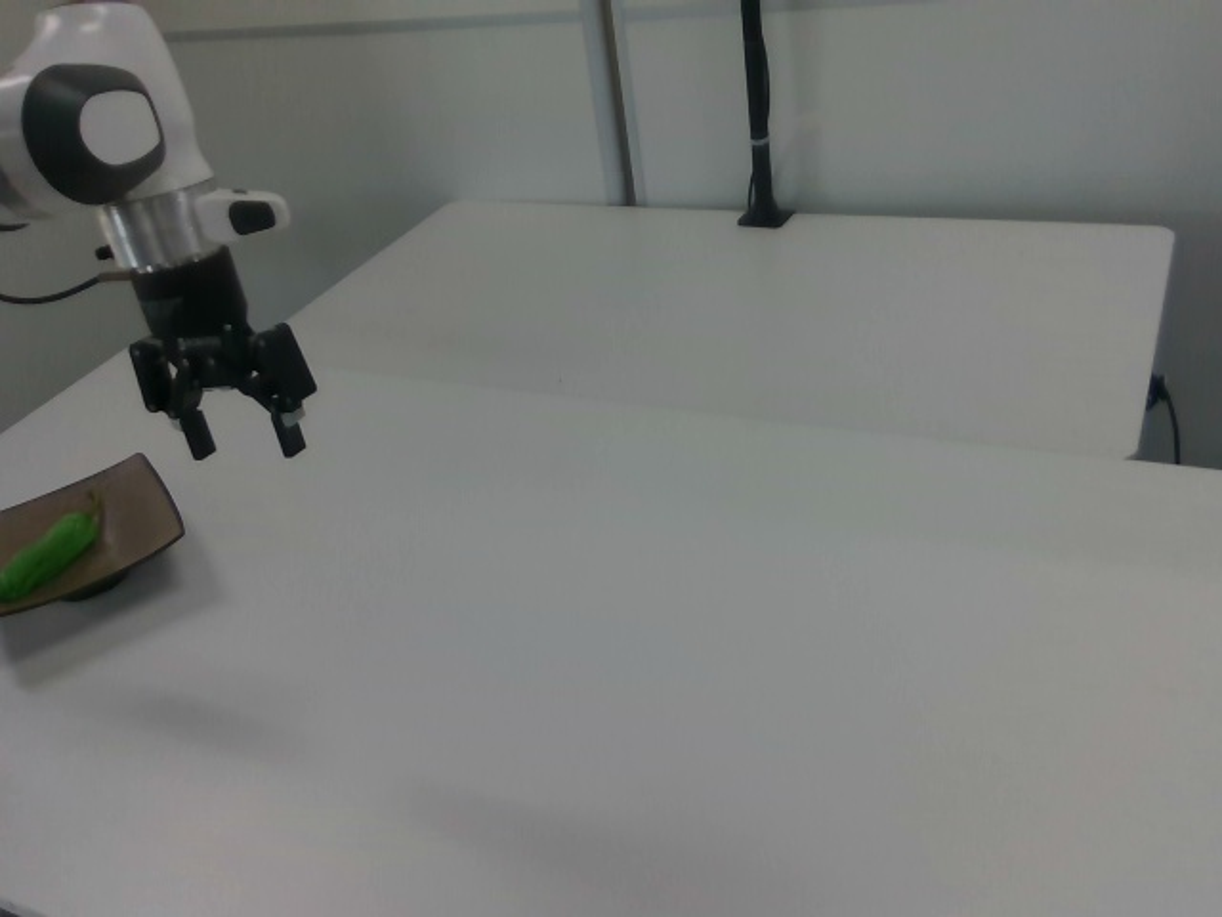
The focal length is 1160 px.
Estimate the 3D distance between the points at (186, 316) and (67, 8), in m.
0.22
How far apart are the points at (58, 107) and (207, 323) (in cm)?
19.3
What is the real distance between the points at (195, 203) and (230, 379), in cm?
13.6
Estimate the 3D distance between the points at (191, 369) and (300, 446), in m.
0.10
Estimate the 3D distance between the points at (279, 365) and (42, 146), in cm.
22.6
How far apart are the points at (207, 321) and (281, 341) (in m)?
0.06
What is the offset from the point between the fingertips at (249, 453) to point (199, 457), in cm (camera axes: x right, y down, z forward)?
-4.4, 0.3, 0.9
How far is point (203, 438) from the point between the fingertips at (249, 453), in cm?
4.6
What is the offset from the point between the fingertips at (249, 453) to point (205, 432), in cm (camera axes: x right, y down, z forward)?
-4.1, -1.7, 1.5
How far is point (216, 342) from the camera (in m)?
0.89
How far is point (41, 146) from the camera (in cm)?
71.5
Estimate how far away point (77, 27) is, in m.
0.77
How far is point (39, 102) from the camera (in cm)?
71.3
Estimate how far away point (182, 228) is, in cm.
83.6
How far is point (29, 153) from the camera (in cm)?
71.4
